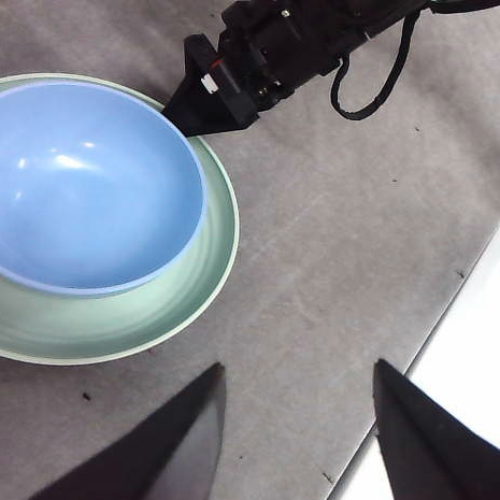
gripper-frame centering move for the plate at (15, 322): 16 centimeters to the left, 5 centimeters down
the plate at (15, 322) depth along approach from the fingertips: 13 centimeters
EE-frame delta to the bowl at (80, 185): 15 centimeters to the left, 0 centimeters up, 21 centimeters forward
